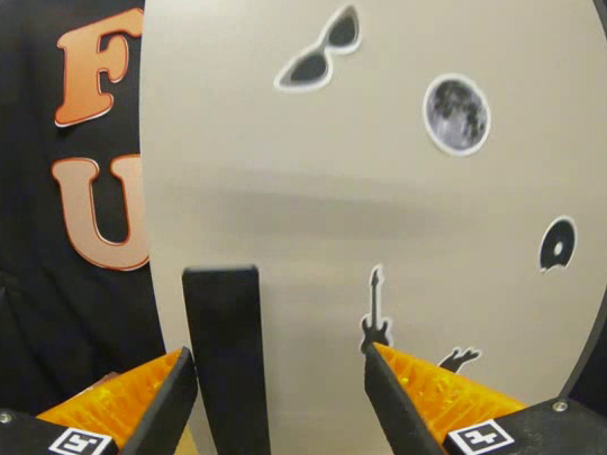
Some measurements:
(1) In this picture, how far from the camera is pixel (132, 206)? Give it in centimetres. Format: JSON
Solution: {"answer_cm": 71.2}
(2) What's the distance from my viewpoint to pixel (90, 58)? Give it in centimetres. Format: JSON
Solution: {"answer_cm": 65.1}
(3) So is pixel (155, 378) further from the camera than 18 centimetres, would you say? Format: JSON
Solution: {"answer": false}
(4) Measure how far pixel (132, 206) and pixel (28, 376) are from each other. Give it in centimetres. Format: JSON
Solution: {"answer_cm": 68.0}
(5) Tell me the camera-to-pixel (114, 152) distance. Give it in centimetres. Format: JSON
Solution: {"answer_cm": 69.3}
